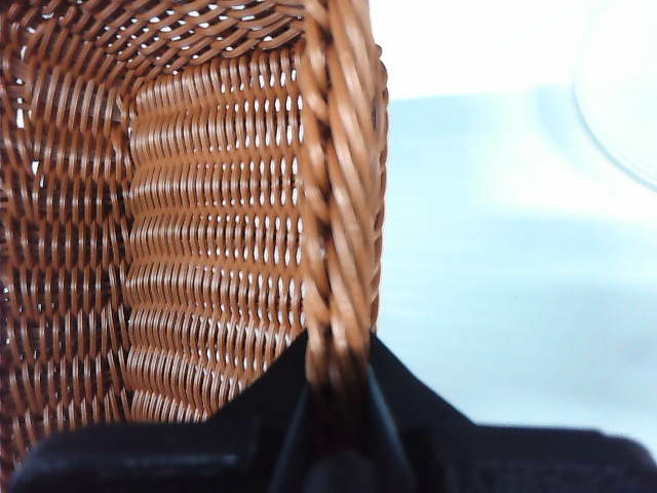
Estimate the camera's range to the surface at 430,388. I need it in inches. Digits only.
3.7

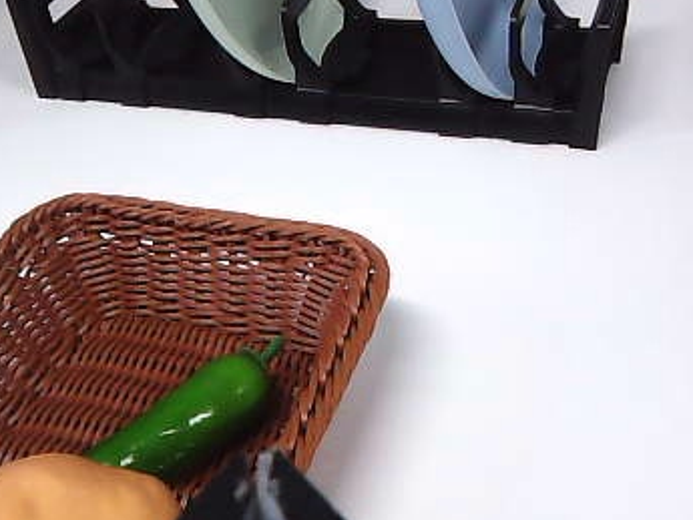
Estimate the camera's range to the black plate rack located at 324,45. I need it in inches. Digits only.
25.9

